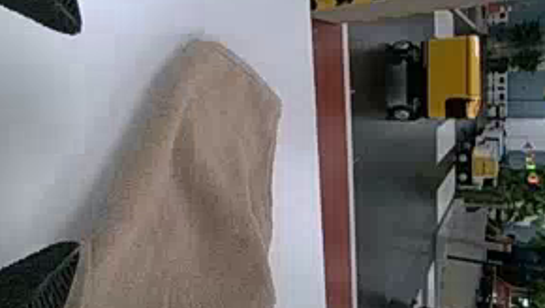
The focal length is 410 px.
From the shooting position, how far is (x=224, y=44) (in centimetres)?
39.6

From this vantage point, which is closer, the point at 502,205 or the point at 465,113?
the point at 465,113

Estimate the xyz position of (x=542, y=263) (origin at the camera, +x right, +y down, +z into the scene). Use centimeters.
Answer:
(360.6, 147.1, 576.9)

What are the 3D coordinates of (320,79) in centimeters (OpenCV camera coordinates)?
(29.6, -47.0, 258.0)

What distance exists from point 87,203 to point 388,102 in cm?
394.2

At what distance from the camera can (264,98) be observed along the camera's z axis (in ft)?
1.43

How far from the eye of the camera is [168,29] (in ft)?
1.09

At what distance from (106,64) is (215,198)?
0.469ft

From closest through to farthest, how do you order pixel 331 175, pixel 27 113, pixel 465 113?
1. pixel 27 113
2. pixel 331 175
3. pixel 465 113

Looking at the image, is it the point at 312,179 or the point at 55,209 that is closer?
the point at 55,209

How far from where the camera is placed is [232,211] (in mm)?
365

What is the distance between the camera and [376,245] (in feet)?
12.36

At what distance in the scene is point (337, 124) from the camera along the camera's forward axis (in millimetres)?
2865

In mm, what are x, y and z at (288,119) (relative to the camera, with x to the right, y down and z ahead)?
(19, -44, 509)

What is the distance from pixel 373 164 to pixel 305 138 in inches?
125.58

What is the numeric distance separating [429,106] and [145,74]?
3.77 metres

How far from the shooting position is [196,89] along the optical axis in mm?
340

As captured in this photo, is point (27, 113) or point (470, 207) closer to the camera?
point (27, 113)

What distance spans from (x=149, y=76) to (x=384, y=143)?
375.0 cm

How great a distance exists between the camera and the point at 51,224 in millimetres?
252

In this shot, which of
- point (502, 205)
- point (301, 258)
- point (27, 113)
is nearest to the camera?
point (27, 113)

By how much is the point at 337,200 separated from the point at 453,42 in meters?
1.87

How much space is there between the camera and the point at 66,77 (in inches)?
10.04
